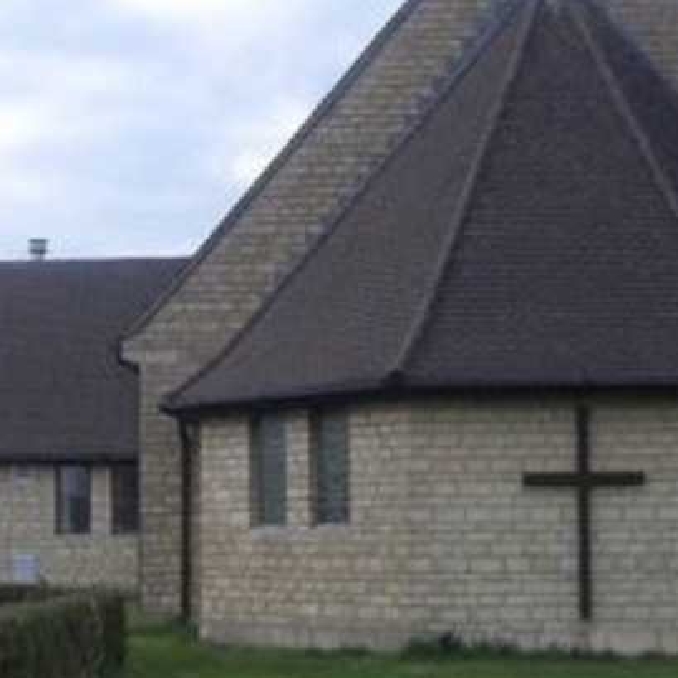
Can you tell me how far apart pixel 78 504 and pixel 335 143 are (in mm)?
17867

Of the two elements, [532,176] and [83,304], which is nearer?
[532,176]

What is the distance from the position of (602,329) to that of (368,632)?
13.7 ft

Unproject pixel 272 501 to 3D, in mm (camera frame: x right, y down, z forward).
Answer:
(-780, 1912, 26234)

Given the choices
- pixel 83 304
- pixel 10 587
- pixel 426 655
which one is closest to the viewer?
pixel 426 655

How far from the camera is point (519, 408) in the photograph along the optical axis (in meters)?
23.8

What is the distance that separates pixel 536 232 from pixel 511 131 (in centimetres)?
196

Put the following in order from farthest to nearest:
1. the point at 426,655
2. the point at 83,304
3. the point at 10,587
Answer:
the point at 83,304
the point at 10,587
the point at 426,655

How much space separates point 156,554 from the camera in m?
31.5

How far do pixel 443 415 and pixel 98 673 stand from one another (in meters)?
4.56

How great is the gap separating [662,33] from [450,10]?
294 cm

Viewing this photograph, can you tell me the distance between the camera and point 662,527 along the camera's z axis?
77.3ft

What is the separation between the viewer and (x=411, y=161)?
28862 mm

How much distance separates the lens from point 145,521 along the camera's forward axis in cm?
3152

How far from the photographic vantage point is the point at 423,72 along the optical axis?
101 ft

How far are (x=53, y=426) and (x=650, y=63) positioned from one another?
20.4 meters

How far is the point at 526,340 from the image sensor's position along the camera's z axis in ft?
79.2

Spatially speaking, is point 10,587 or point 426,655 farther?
point 10,587

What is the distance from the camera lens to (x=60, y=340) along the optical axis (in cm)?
4985

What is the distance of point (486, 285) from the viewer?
82.4ft

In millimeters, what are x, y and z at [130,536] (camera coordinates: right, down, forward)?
(-4305, 4066, 45891)

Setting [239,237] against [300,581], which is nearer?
[300,581]

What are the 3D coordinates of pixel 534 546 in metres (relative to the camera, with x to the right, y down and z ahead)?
(2.07, 2.20, 23.68)
